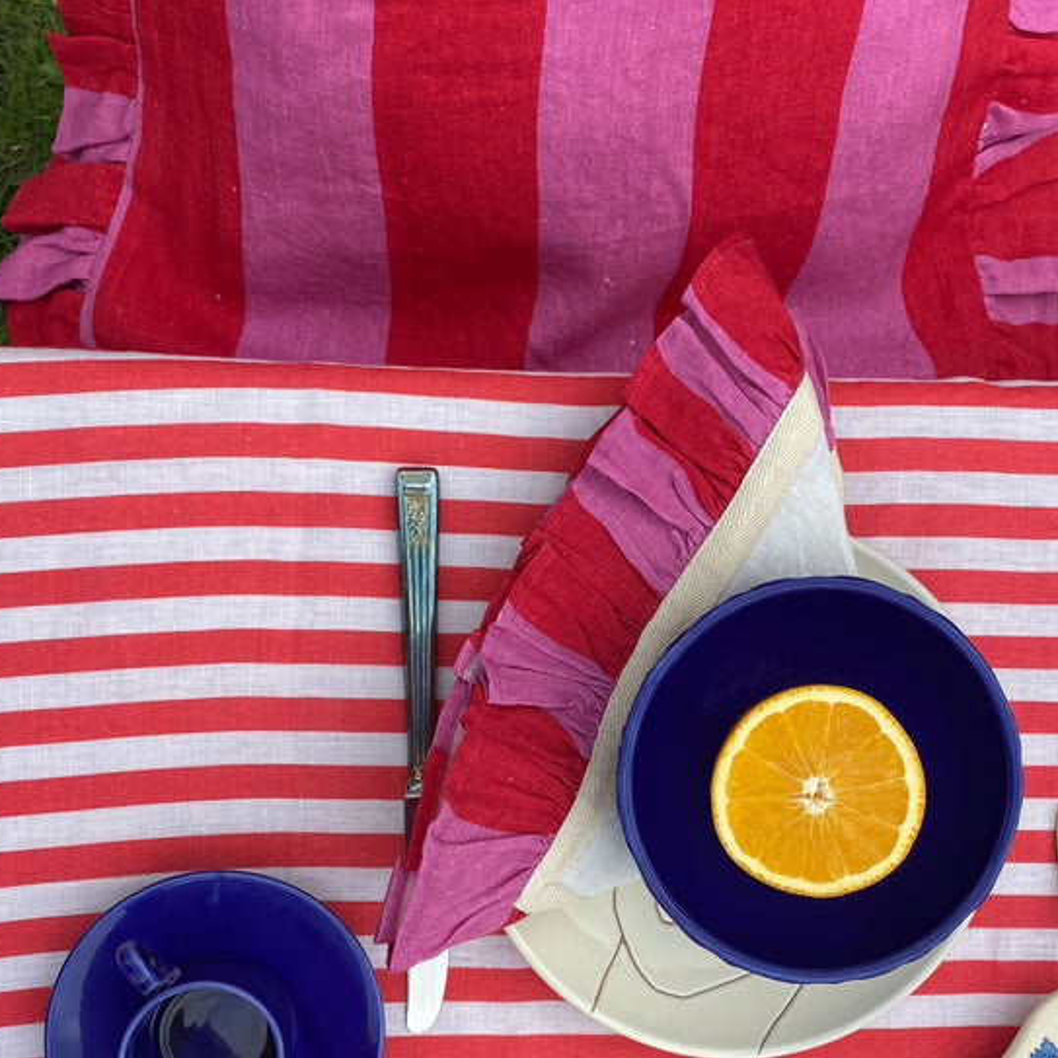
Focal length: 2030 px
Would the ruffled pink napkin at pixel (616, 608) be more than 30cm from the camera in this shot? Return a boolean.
True
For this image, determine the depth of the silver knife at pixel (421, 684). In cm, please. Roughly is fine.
82cm.
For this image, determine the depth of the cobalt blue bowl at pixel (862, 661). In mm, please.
787mm.
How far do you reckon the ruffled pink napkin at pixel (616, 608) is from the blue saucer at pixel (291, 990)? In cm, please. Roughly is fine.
19cm.
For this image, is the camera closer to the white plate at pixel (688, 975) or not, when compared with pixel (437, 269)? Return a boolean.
True
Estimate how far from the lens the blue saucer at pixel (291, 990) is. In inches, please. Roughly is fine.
31in.
